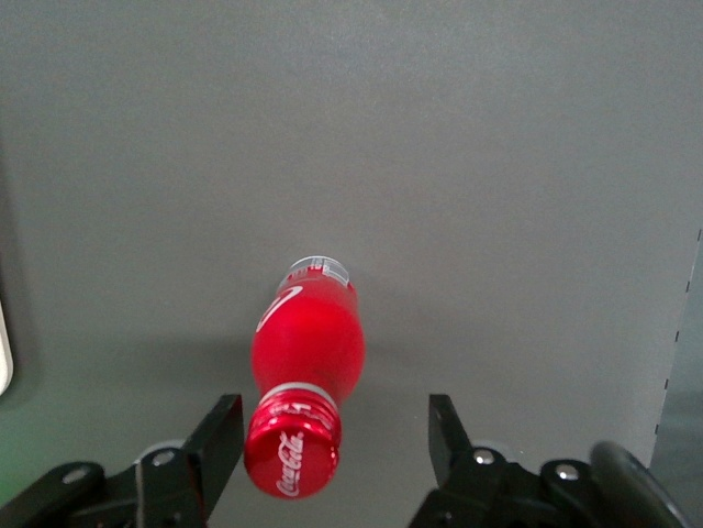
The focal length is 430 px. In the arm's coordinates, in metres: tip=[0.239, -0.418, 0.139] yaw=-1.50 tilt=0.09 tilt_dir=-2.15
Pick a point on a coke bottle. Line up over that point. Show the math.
Coke bottle: pixel (305, 375)
Going straight down, the gripper lands at: (330, 410)
Offset right in the picture ≈ -0.008 m
Offset up in the picture ≈ 0.019 m
Picture right, in the arm's axes = (cos(yaw), sin(yaw)) = (cos(-1.50), sin(-1.50)) = (0.071, -0.997)
Picture up, in the arm's axes = (-sin(yaw), cos(yaw)) = (0.997, 0.071)
Move = offset right * picture right + offset up * picture up = -0.008 * (0.071, -0.997) + 0.019 * (0.997, 0.071) = (0.018, 0.009) m
Goal = tip + move = (0.239, -0.418) + (0.018, 0.009) = (0.257, -0.409) m
Length of the move = sqrt(0.018^2 + 0.009^2) = 0.02012 m
Already lined up (within 0.02 m)? 0.02012 >= 0.02, so no
